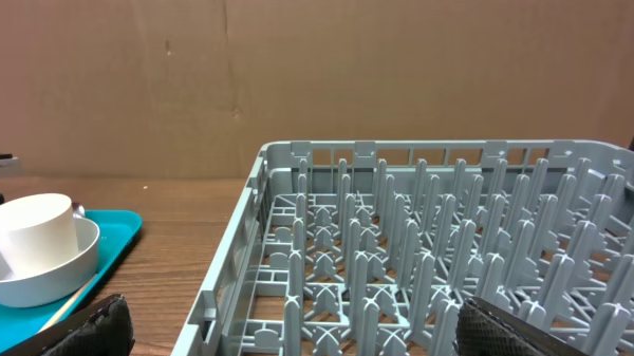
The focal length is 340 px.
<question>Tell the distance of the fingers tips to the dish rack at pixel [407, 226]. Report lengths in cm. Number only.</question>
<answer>25.1</answer>
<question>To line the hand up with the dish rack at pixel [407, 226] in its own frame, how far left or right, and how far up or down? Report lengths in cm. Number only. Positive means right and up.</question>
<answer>10.6, -9.4</answer>
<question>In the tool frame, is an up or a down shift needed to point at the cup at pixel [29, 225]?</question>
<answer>down</answer>
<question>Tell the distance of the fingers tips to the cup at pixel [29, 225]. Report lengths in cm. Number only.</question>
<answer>34.5</answer>
